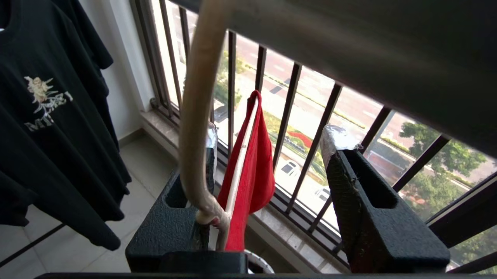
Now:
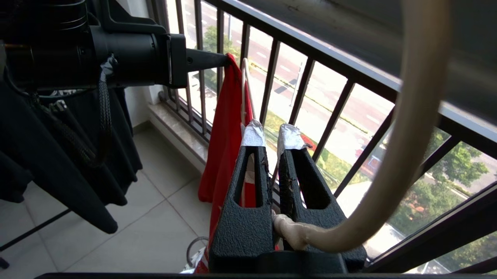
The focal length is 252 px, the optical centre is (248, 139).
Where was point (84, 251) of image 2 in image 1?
[82, 265]
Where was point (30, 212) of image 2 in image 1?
[24, 229]
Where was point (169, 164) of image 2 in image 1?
[165, 170]
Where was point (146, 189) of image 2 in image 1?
[143, 197]
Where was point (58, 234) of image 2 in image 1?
[54, 250]
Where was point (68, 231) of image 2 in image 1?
[65, 246]
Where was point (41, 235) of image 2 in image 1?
[37, 252]
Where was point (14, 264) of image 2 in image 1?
out of view
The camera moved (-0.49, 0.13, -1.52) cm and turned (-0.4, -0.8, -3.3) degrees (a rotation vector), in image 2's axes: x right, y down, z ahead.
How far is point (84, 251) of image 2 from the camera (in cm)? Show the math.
Match in image 1: (82, 265)
Lens distortion: small
Corrected for the turn = (82, 265) rotated by (0.4, 0.8, 3.3) degrees = (81, 252)
Shift in x = 81 - 84 = -3 px, too small to triangulate
Depth: about 129.8 cm
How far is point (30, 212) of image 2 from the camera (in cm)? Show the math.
Match in image 1: (24, 229)
Lens distortion: small
Corrected for the turn = (24, 229) rotated by (0.4, 0.8, 3.3) degrees = (26, 213)
Shift in x = 26 - 30 = -4 px, too small to triangulate
Depth: about 138.1 cm
